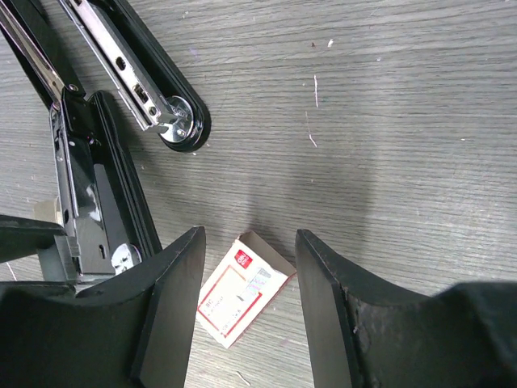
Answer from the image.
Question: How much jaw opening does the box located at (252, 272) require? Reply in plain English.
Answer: About 1.4 in, judging by the image.

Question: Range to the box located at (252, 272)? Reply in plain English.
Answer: Estimated at 7.1 in.

